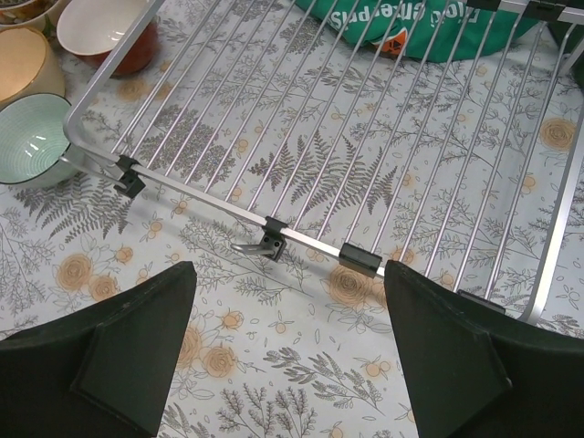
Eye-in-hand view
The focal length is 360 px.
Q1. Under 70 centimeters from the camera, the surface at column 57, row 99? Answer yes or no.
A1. yes

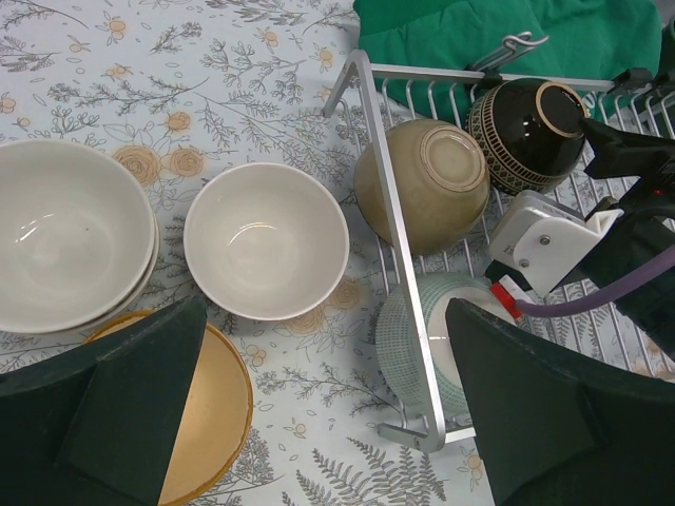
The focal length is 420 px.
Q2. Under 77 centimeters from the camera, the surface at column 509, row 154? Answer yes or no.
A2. yes

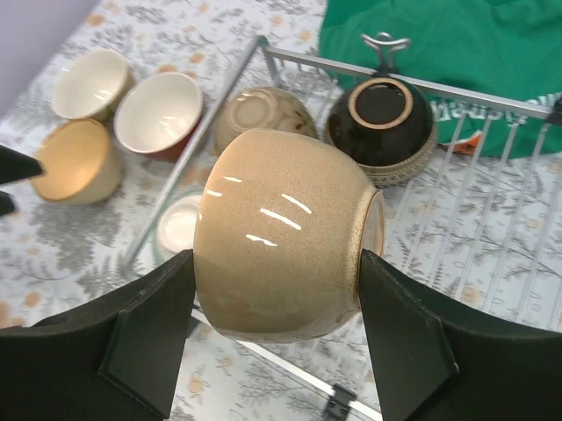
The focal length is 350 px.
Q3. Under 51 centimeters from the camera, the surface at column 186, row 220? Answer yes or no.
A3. yes

